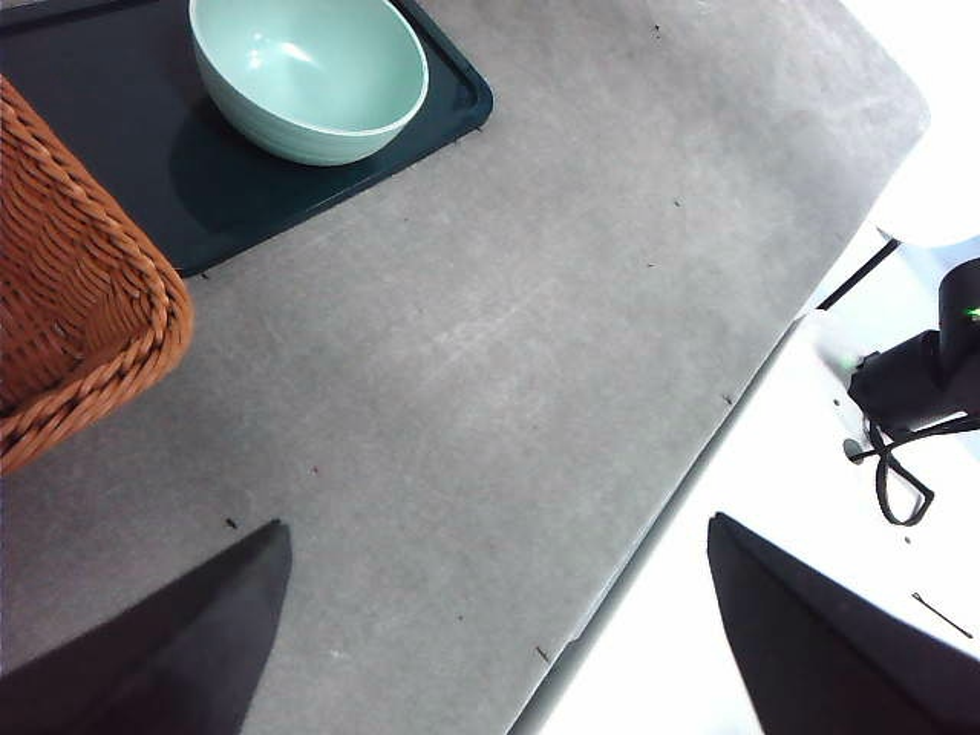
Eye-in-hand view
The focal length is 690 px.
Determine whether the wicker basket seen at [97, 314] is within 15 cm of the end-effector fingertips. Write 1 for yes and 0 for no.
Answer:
0
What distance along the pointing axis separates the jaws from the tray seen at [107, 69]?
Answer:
roughly 28.9 cm
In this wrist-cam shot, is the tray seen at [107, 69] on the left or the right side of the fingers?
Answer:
left
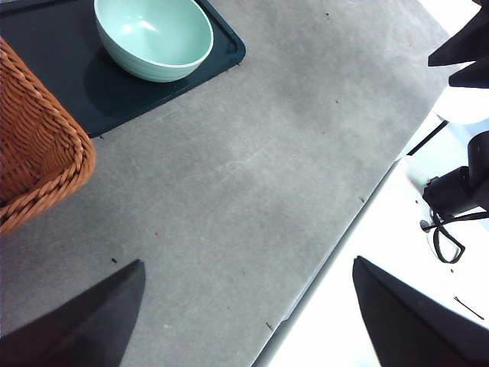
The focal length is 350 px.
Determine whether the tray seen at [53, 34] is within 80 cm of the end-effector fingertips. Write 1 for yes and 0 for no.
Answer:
1
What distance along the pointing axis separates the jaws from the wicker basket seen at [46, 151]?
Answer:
roughly 16.6 cm
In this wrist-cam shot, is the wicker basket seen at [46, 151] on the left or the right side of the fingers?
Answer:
left
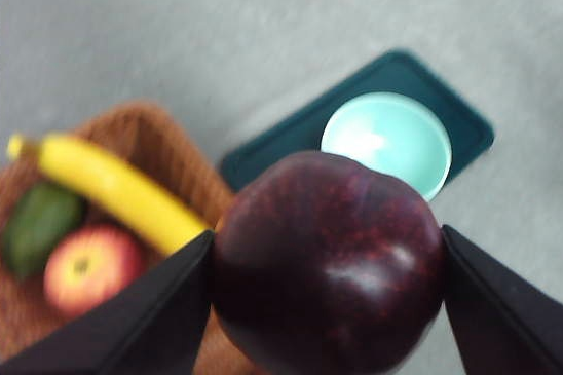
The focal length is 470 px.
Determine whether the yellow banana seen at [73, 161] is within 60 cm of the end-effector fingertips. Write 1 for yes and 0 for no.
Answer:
1
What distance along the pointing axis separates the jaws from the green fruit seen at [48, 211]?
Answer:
roughly 22.8 cm
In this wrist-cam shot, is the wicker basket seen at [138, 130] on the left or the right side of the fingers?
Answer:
left
